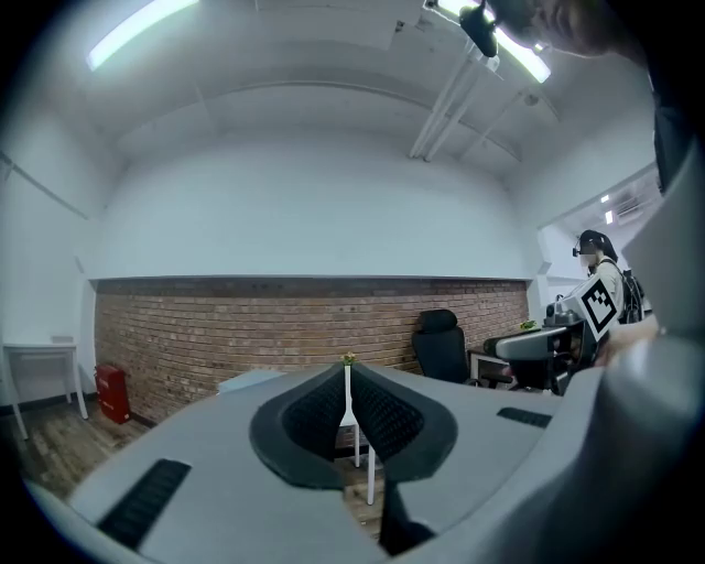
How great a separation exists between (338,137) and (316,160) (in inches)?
18.11

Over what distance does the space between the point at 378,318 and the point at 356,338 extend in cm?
22.5

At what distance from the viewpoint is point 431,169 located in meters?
1.539

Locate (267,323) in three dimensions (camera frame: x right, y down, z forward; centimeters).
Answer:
(-57.0, 28.9, 109.6)

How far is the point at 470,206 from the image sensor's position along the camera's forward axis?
5.038ft

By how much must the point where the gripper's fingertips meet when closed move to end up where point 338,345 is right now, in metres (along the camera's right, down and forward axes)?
(-0.072, 0.398, 1.039)

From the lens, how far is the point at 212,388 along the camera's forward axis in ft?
2.975

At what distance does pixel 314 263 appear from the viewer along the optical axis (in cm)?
109.9

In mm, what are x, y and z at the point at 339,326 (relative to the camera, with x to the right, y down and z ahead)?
(-57, 319, 1180)

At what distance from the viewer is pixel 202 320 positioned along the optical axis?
1.003 m

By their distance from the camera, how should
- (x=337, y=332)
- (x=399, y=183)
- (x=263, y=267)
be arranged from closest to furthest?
1. (x=263, y=267)
2. (x=337, y=332)
3. (x=399, y=183)

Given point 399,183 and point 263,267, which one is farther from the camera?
point 399,183

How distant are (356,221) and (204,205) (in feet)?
4.130

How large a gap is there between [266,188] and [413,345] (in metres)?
1.645

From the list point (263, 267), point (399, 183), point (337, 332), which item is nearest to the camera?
point (263, 267)

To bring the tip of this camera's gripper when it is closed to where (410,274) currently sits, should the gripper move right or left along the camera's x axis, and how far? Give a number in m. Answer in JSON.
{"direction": "right", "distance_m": 0.465}

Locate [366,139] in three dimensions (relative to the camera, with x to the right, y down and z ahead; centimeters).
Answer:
(20.1, -154.5, 145.7)

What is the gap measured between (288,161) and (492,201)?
2.522 meters

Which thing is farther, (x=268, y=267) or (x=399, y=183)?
(x=399, y=183)

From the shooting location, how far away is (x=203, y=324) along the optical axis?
999 millimetres

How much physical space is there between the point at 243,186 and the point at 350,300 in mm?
1271

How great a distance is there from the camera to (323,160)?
1.297m

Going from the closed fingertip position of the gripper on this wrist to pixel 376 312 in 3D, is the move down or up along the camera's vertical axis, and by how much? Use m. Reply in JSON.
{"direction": "down", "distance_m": 0.174}

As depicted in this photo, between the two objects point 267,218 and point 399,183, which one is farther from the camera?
point 399,183

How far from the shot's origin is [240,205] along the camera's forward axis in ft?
3.570

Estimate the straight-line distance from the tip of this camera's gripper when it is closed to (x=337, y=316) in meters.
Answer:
1.104

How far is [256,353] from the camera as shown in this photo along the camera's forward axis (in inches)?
40.80
